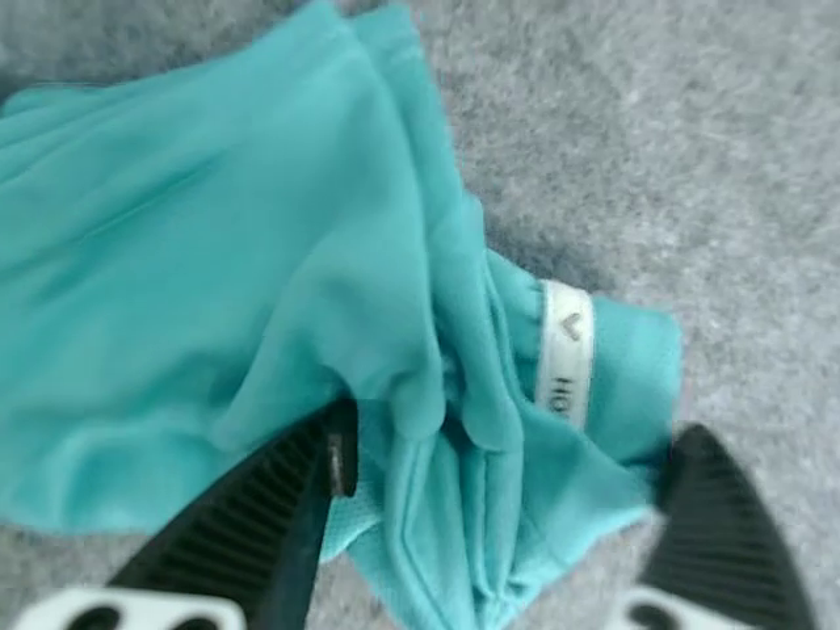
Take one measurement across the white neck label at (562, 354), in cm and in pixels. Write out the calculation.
Physical size ≈ 1.1 cm
Endpoints: (541, 353), (593, 356)
Apparent size = √((593 − 541)² + (356 − 353)²) = 52 px
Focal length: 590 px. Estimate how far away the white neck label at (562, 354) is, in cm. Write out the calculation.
Distance from the camera = focal length × physical size / apparent size = 590 × 1.1 / 52 = 12.5 cm
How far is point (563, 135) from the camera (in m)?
0.147
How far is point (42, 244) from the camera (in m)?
0.122
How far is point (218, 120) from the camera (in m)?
0.122
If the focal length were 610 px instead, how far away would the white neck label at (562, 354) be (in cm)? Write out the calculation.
Distance from the camera = focal length × physical size / apparent size = 610 × 1.1 / 52 = 12.9 cm
